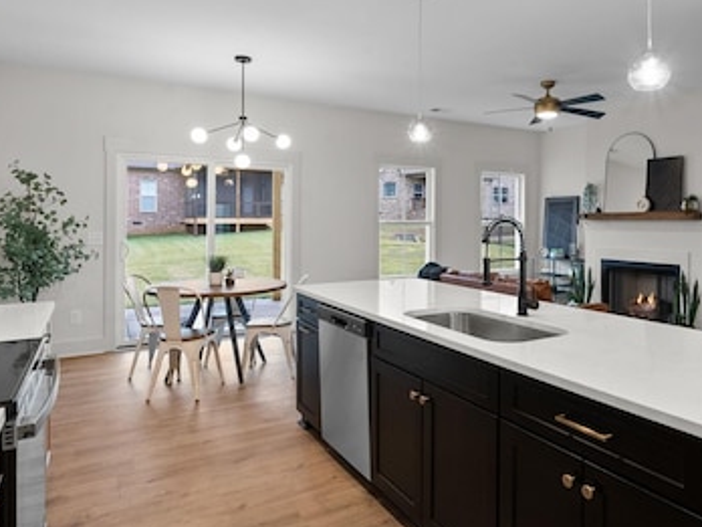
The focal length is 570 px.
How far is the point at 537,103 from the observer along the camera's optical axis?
4.24m

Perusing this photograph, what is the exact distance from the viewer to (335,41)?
417cm

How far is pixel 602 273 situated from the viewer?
625 centimetres

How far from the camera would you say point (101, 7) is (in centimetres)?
371

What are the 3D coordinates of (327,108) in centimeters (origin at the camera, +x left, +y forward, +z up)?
(23, 652, 180)

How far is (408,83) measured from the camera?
5377 millimetres

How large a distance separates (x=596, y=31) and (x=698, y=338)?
8.78 feet

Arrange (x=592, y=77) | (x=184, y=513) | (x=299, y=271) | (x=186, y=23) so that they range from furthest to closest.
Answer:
(x=299, y=271) → (x=592, y=77) → (x=186, y=23) → (x=184, y=513)

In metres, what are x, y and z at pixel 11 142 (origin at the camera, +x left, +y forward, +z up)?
(2.87, 5.26, 1.07)

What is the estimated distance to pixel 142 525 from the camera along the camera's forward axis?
8.63 ft

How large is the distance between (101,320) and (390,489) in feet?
13.0

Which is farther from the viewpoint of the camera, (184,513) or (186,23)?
(186,23)

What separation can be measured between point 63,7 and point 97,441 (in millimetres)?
2658

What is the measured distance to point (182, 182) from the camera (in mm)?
6044

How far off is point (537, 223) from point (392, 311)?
19.9 ft

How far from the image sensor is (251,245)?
21.1 ft

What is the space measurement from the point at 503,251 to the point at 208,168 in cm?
435

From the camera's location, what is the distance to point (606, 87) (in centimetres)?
537

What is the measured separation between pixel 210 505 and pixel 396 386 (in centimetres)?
105

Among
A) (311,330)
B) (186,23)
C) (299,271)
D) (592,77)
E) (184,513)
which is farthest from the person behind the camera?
(299,271)

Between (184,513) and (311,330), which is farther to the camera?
(311,330)

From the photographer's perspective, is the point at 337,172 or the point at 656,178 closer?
the point at 656,178

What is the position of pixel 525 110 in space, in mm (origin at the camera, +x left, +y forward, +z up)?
(-2047, 6279, 1792)
